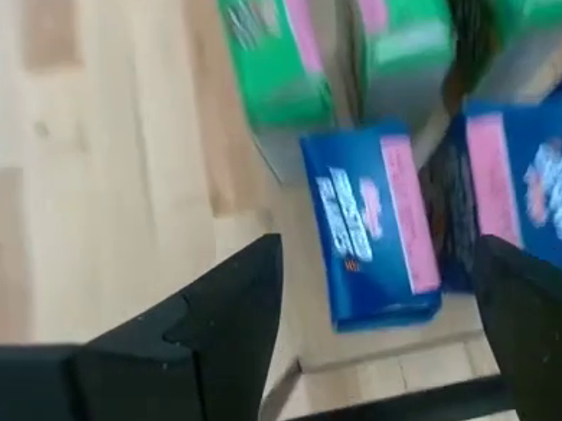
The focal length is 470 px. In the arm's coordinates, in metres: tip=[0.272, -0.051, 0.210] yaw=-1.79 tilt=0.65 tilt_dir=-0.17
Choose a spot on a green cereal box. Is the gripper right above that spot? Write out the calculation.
Green cereal box: at (281, 80)
Going straight down, the gripper lands at: (370, 276)
Error right in the picture ≈ -0.034 m
Error up in the picture ≈ 0.072 m
Picture right, in the arm's axes = (cos(yaw), sin(yaw)) = (cos(-1.79), sin(-1.79)) = (-0.217, -0.976)
Picture up, in the arm's axes = (-sin(yaw), cos(yaw)) = (0.976, -0.217)
Move = error right · picture right + error up · picture up = -0.034 · (-0.217, -0.976) + 0.072 · (0.976, -0.217) = (0.078, 0.018) m
Goal = tip + move = (0.272, -0.051) + (0.078, 0.018) = (0.350, -0.033) m
Length of the move = √(0.078² + 0.018²) = 0.080 m
Lined up (within 0.02 m)? 0.080 ≥ 0.02, so no
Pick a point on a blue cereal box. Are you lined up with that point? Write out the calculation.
Blue cereal box: at (378, 250)
Going straight down, the gripper lands at: (370, 276)
Error right in the picture ≈ 0.003 m
Error up in the picture ≈ 0.010 m
Picture right, in the arm's axes = (cos(yaw), sin(yaw)) = (cos(-1.79), sin(-1.79)) = (-0.217, -0.976)
Picture up, in the arm's axes = (-sin(yaw), cos(yaw)) = (0.976, -0.217)
Move = error right · picture right + error up · picture up = 0.003 · (-0.217, -0.976) + 0.010 · (0.976, -0.217) = (0.009, -0.005) m
Goal = tip + move = (0.272, -0.051) + (0.009, -0.005) = (0.281, -0.056) m
Length of the move = √(0.009² + (-0.005)²) = 0.010 m
Lined up (within 0.02 m)? 0.010 < 0.02, so yes
